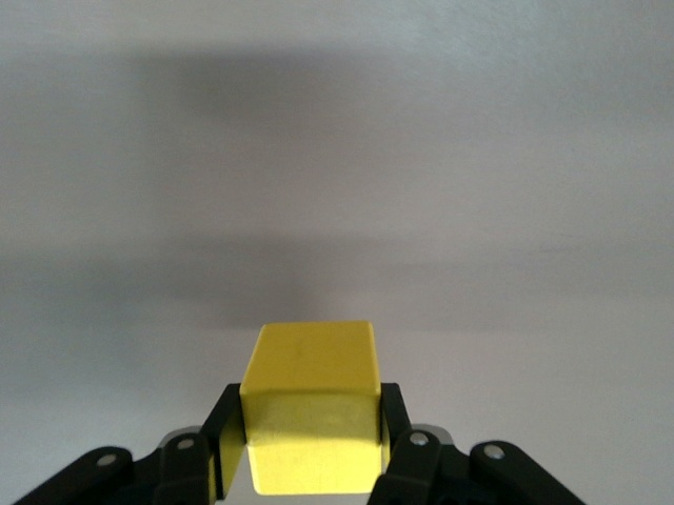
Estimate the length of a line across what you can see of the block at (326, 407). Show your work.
Actual size ≈ 4.6 cm
Opposite edges: (244, 418), (379, 400)
Size in the image = sqrt((379 - 244)^2 + (418 - 400)^2) = 136 px
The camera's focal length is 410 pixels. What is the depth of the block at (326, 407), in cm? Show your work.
Depth = focal length * actual size / size in the image = 410 * 4.6 / 136 = 13.9 cm
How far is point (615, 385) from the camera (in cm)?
29.9
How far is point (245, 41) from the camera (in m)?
0.202
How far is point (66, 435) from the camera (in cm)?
33.6
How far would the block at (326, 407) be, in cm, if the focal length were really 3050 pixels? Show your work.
Depth = focal length * actual size / size in the image = 3050 * 4.6 / 136 = 103.2 cm
